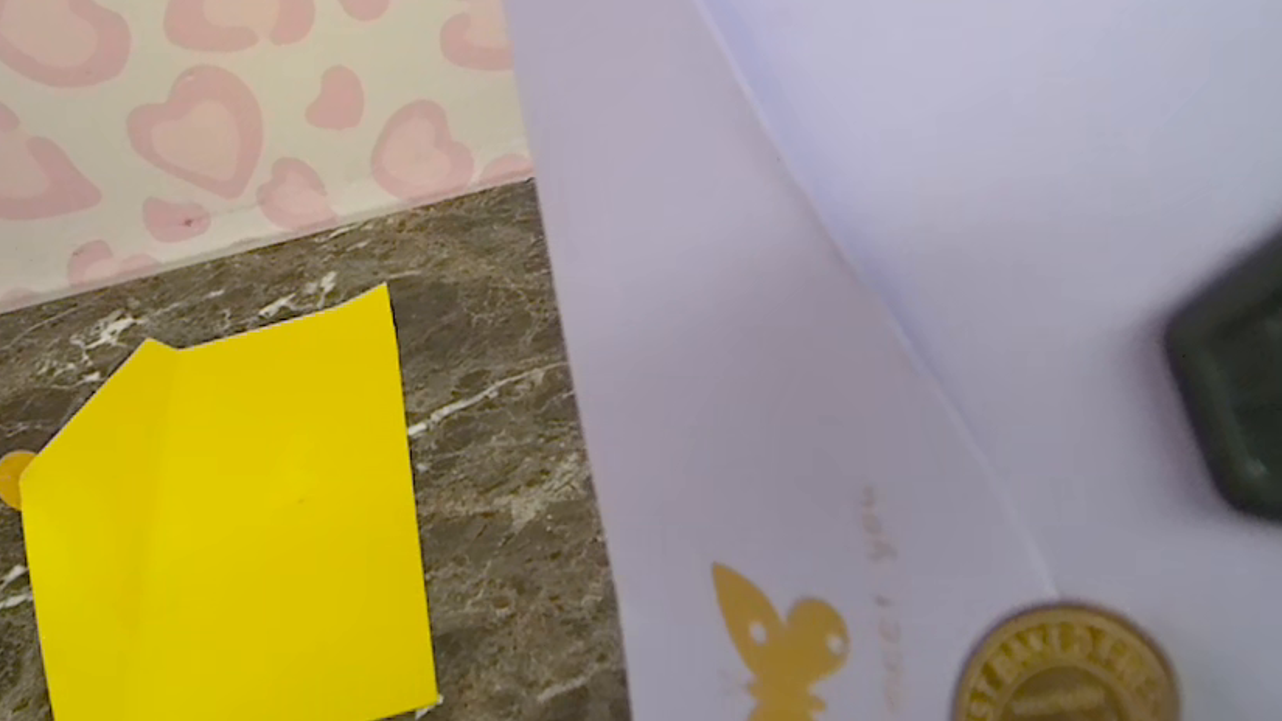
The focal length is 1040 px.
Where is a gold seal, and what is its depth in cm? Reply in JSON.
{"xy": [1066, 687], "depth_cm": 8.2}
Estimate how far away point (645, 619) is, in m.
0.10
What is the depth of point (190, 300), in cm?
55.3
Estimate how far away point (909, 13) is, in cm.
9.2
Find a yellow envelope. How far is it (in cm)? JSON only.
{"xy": [216, 501], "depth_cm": 43.9}
